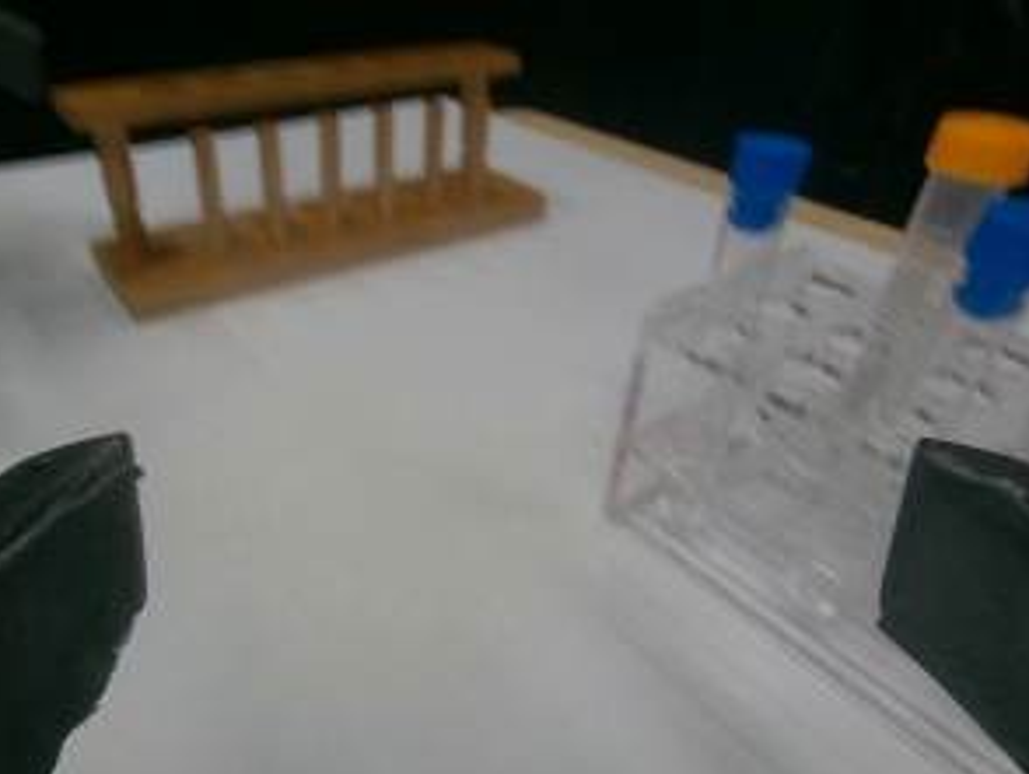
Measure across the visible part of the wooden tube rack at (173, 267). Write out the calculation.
Actual size ≈ 19.7 cm
Opposite edges: (111, 199), (488, 141)
Size in the image = √((488 - 111)² + (199 - 141)²) = 381 px
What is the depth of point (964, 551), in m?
0.076
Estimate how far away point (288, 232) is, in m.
0.379
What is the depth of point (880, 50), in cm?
142.3
